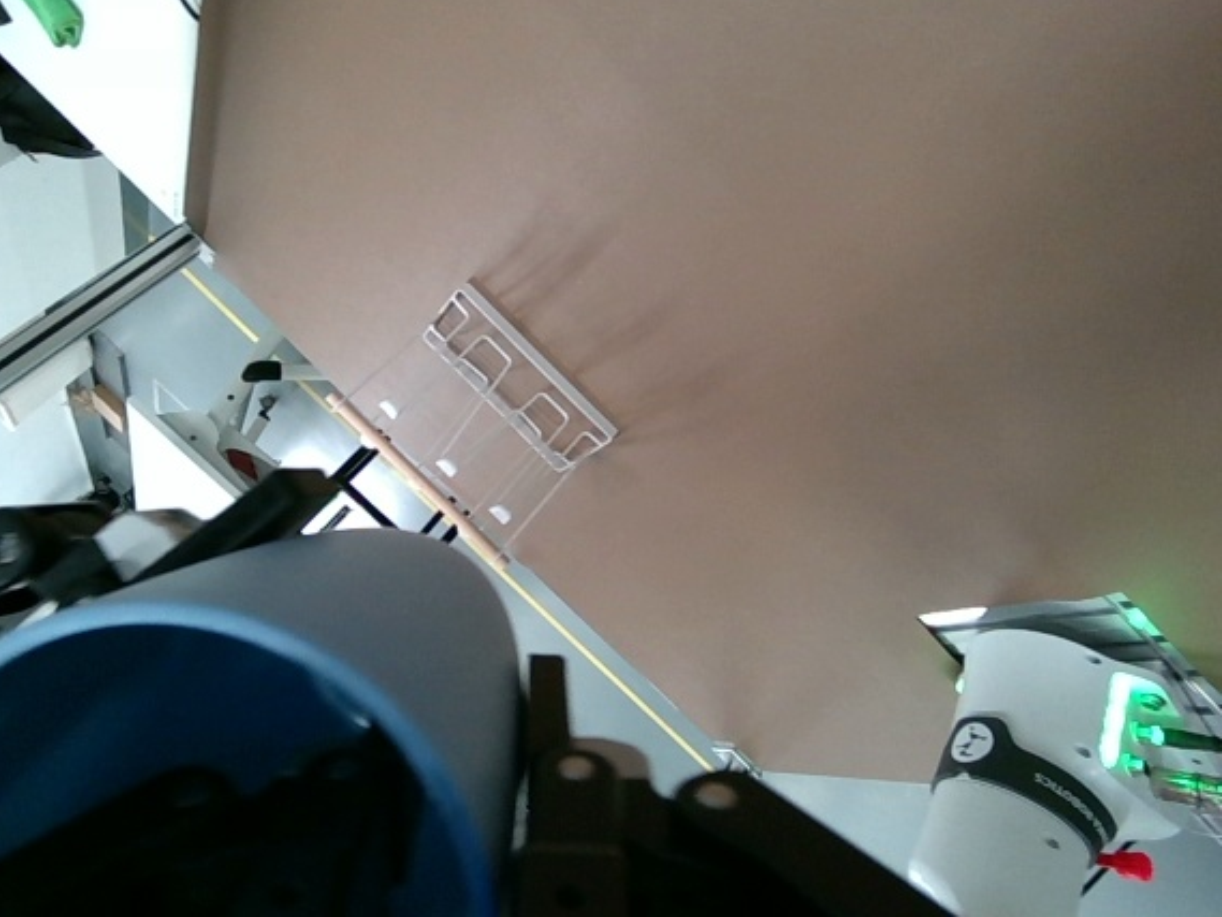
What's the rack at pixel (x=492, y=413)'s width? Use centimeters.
23.3 centimetres
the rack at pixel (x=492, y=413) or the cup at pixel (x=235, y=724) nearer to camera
The cup
